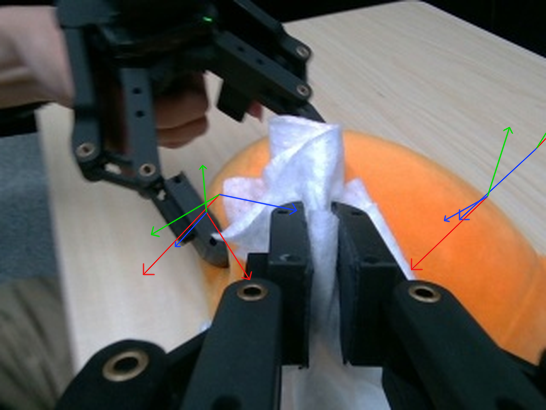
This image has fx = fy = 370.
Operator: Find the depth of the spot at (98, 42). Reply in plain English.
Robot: Maybe 15.8 centimeters.
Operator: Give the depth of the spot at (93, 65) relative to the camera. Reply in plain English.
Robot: I'd say 15.8 centimeters.
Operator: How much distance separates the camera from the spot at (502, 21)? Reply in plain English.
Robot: Roughly 136.0 centimeters from the viewpoint.
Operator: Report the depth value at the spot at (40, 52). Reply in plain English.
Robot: Close to 19.8 centimeters.
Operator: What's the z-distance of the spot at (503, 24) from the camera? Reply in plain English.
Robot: Roughly 136.7 centimeters from the viewpoint.
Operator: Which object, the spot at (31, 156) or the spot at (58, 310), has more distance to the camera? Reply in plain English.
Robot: The farther one is the spot at (31, 156).
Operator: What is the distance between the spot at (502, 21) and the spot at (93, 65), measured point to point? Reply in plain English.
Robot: Straight line: 164.7 centimeters.
